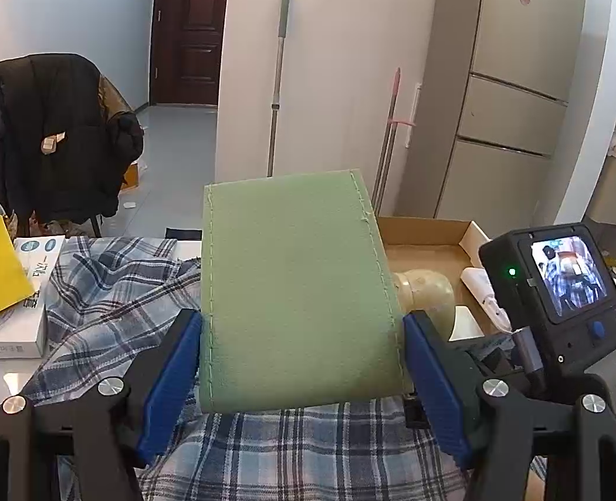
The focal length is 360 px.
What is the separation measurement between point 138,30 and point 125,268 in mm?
3836

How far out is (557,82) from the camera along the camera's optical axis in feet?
3.516

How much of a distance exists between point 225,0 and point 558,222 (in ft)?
12.278

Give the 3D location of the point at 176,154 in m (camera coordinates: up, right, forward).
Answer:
(0.724, -1.011, 2.579)

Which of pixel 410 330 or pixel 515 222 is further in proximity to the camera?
pixel 515 222

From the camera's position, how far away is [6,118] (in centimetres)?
86.5

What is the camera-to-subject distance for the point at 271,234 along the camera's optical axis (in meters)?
0.133

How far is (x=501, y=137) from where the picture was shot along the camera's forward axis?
3.972ft

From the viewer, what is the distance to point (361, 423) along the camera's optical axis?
0.810 ft

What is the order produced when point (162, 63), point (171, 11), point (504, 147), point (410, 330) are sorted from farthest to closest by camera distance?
point (162, 63) > point (171, 11) > point (504, 147) > point (410, 330)

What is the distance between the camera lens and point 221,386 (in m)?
0.101

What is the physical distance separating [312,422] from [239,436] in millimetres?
54

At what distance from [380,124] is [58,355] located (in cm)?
165.1

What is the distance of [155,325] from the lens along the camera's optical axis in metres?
0.272

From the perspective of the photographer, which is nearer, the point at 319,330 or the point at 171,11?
the point at 319,330

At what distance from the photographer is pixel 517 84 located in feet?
3.565

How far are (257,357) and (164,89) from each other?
437.4cm

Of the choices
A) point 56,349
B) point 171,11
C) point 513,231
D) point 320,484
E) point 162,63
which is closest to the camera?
point 513,231

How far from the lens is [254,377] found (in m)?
0.104

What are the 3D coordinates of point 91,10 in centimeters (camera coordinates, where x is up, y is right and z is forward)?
(179.7, -167.2, 192.9)

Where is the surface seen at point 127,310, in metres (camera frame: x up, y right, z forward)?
(-0.053, -0.151, 0.275)

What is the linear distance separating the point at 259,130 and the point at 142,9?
9.199 feet

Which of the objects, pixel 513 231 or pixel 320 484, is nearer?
pixel 513 231
